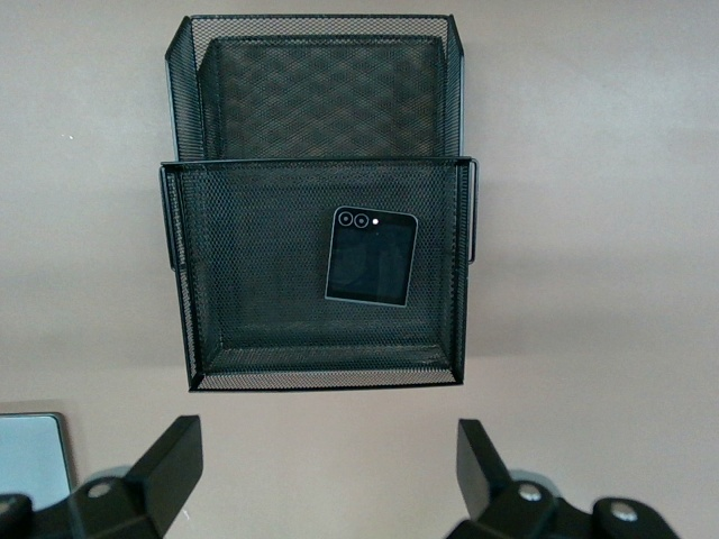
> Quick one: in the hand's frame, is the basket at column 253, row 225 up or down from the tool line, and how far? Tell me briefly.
0.07 m up relative to the gripper axis.
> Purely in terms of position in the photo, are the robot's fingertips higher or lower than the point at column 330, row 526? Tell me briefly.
The robot's fingertips are higher in the photo.
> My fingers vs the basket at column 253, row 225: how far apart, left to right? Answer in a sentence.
I'd say 0.11 m to the left.
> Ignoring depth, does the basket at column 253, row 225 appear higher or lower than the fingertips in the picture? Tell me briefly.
In the picture, the basket at column 253, row 225 appears higher than the fingertips.
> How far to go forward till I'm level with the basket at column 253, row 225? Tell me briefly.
Approximately 0.33 m.
